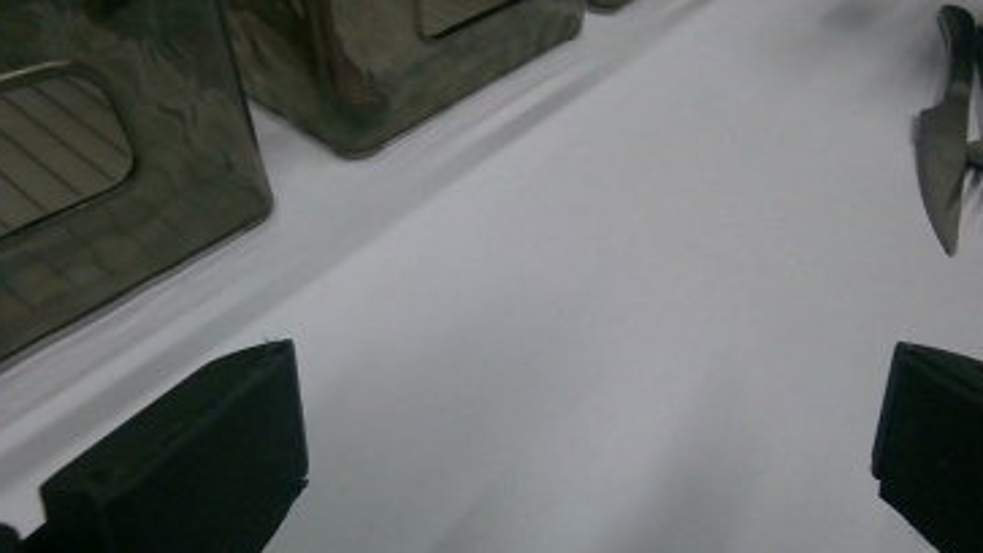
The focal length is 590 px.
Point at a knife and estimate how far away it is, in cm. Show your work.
Position in the image: (941, 139)
Endpoints: (920, 127), (965, 131)
Size in pixels = sqrt((965 - 920)^2 + (131 - 127)^2) = 45 px
Real size ≈ 2.0 cm
Depth = focal length * real size / size in pixels = 590 * 2.0 / 45 = 26.2 cm
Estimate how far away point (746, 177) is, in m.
0.233
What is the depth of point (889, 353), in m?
0.182
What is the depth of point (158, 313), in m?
0.164
